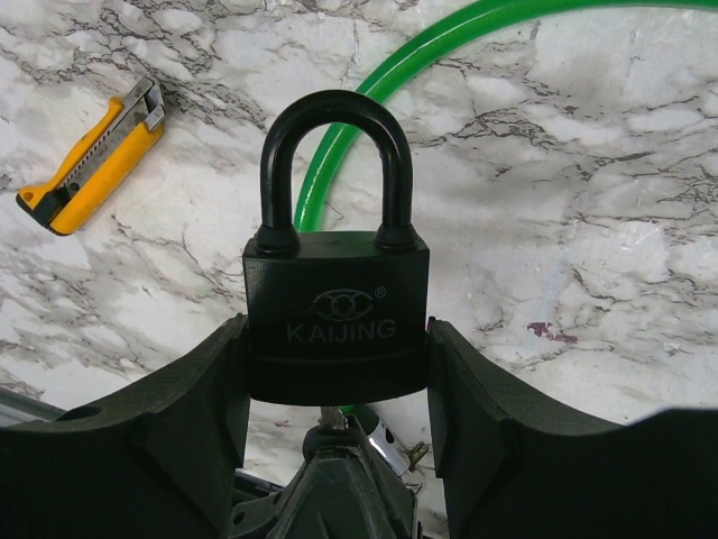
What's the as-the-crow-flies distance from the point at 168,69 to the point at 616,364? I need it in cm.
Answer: Approximately 27.8 cm
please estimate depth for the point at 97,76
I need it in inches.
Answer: Approximately 9.4 in
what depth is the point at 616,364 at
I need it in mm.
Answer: Approximately 226 mm
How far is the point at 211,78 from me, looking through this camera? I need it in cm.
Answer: Approximately 22.0 cm
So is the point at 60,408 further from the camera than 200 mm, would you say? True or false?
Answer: True
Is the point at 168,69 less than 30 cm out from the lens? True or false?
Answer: True
